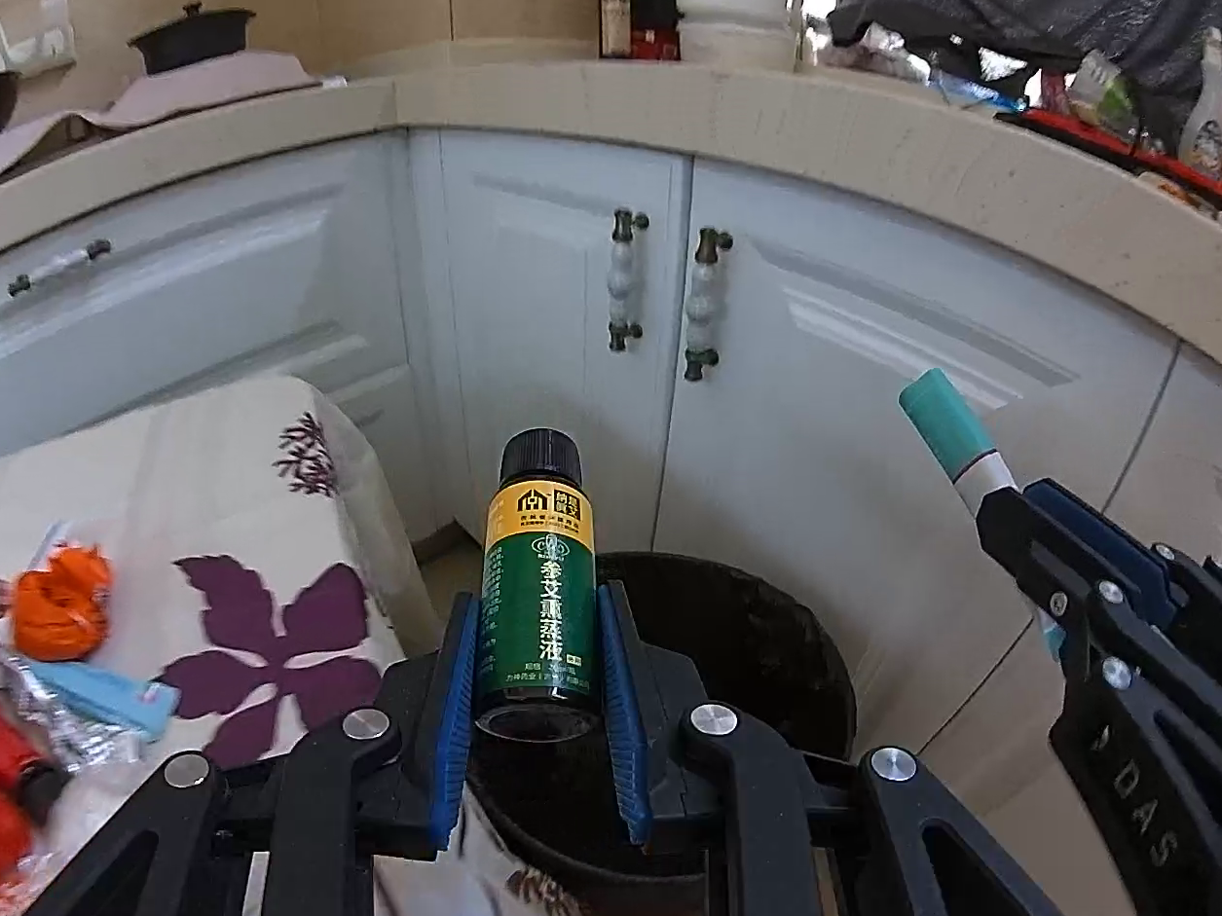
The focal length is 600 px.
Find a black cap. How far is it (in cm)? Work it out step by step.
Position in the image: (541, 451)
Opposite edges: (503, 456), (580, 458)
Span in the image = √((580 - 503)² + (458 - 456)²) = 77 px
True span ≈ 1.8 cm
Distance = focal length × true span / span in the image = 600 × 1.8 / 77 = 14.0 cm
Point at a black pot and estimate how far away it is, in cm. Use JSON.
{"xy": [206, 33], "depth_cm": 57.8}
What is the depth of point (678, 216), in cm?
40.1
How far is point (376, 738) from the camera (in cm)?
7.4
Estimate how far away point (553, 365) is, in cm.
60.3
